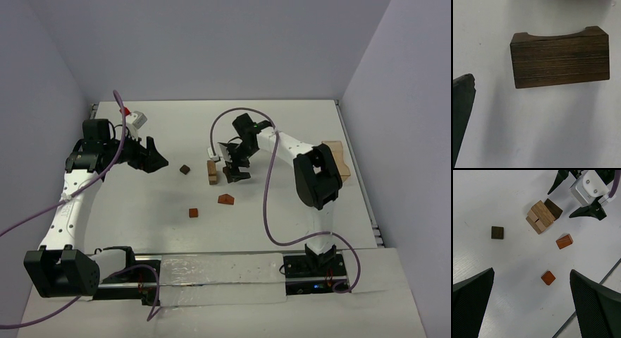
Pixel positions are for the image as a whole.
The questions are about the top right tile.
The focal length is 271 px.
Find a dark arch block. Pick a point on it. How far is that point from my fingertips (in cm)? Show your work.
Where the fingertips would meet: pixel (550, 81), depth: about 14.9 cm
Dark arch block: pixel (560, 56), depth: about 16.4 cm
Forward = object depth - fingertip depth = 16.4 - 14.9 = 1.5 cm
Right of the fingertips: about 0.5 cm
Down from the fingertips: about -1.3 cm
Total distance = sqrt(forward^2 + right^2 + down^2) = sqrt(1.5^2 + 0.5^2 + (-1.3)^2) = 2.0 cm
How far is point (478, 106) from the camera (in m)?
0.199
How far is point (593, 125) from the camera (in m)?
0.211
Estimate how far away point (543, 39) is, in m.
0.162
